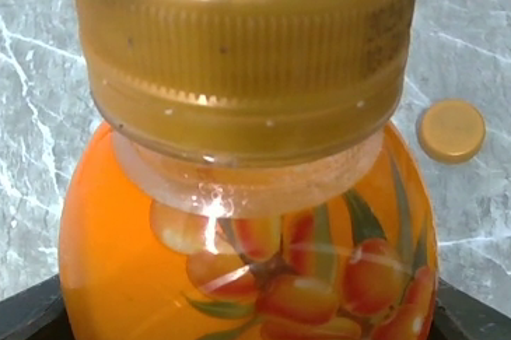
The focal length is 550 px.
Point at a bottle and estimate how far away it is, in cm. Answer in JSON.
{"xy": [248, 248], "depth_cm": 6.5}
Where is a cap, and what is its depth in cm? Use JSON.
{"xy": [245, 24], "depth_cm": 4.8}
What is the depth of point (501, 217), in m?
0.33
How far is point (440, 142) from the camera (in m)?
0.34
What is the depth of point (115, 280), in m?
0.07
